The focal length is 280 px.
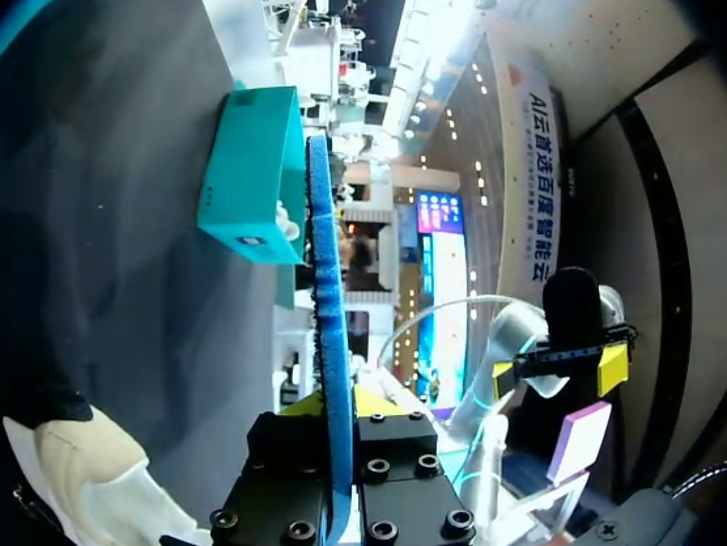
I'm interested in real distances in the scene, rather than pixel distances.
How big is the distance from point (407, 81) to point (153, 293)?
6873 millimetres

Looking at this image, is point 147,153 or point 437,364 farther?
point 437,364

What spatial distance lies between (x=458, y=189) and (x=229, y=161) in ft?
23.341

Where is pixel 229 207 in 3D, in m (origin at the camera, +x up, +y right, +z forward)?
(0.106, -0.211, 0.395)

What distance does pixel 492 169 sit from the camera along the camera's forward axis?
18.030 ft

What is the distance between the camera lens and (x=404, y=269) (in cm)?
652.9

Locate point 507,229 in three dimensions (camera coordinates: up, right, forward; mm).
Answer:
(839, 2795, 4790)

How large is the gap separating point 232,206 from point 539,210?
5.763m

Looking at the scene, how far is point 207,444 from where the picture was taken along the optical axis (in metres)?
0.380

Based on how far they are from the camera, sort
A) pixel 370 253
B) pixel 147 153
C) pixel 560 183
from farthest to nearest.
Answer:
pixel 560 183 > pixel 370 253 > pixel 147 153

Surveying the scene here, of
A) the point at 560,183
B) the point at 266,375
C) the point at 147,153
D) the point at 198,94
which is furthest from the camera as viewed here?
the point at 560,183

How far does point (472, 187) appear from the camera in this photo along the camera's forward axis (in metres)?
6.258

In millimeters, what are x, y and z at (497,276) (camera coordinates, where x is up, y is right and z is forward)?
(-70, 2905, 5504)

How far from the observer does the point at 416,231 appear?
21.553 ft

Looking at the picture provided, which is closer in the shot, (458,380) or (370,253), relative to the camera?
(370,253)

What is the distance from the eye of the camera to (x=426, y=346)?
627.3 centimetres

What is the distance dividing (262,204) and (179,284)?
17.7 cm

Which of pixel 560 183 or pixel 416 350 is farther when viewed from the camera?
pixel 416 350

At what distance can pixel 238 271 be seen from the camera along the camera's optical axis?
0.611 meters

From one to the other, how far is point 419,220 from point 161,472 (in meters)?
6.732

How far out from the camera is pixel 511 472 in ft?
10.999

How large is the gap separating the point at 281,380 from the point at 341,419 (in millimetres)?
3720

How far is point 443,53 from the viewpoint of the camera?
4599 millimetres
